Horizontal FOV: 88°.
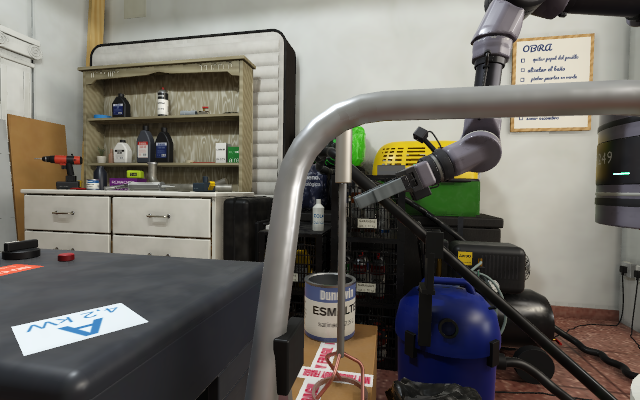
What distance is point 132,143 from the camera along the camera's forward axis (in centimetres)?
231.9

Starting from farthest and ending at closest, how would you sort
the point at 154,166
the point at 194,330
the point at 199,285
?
the point at 154,166, the point at 199,285, the point at 194,330

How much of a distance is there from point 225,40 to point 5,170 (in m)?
1.615

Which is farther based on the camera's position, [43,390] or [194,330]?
[194,330]

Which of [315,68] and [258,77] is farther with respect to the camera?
[315,68]

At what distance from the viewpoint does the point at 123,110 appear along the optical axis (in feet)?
7.246

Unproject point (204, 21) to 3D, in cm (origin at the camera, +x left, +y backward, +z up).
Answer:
(91.2, -261.2, 140.9)

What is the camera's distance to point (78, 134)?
2612 mm

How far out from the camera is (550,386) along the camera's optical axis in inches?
44.04

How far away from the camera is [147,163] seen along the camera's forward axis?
6.473 feet

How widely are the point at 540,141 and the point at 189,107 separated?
7.625 ft

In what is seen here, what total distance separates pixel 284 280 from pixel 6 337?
0.186 metres

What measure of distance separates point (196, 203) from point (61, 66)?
1.815 metres

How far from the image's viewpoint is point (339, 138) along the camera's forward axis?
0.679 m

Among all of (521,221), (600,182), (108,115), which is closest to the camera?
(600,182)

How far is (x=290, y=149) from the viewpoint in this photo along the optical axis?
26.8 cm

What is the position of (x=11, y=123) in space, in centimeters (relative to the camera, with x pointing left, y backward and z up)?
(197.5, -211.8, 49.0)

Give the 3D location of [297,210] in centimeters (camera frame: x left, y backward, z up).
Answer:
(1.8, -26.0, -0.8)

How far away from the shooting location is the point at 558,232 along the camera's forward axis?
7.036 ft

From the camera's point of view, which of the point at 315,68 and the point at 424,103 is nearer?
the point at 424,103

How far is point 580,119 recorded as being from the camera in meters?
2.084

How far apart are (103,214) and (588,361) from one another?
2575 millimetres

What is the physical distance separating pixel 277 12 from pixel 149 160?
143.6cm
